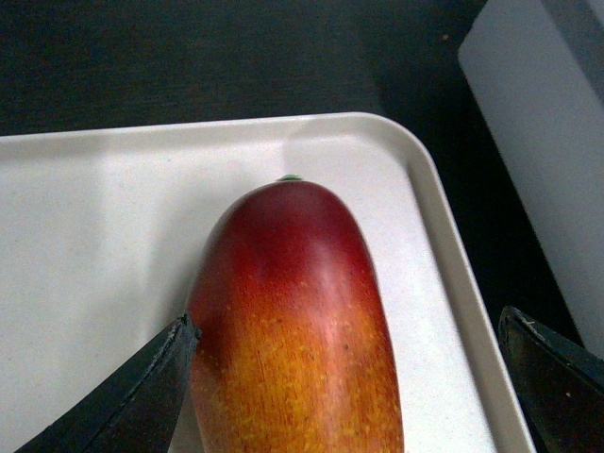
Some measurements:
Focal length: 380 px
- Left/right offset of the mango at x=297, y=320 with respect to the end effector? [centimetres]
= left by 1.2
